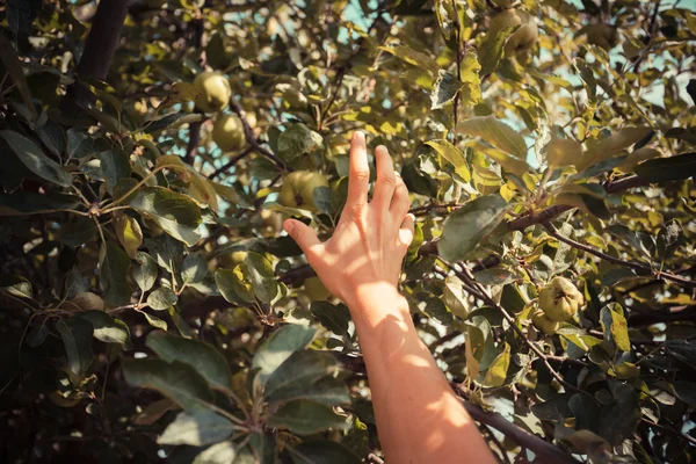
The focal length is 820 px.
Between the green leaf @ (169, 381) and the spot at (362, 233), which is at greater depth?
spot at (362, 233)

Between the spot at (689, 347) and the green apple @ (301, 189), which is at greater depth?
green apple @ (301, 189)

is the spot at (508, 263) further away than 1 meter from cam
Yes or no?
no

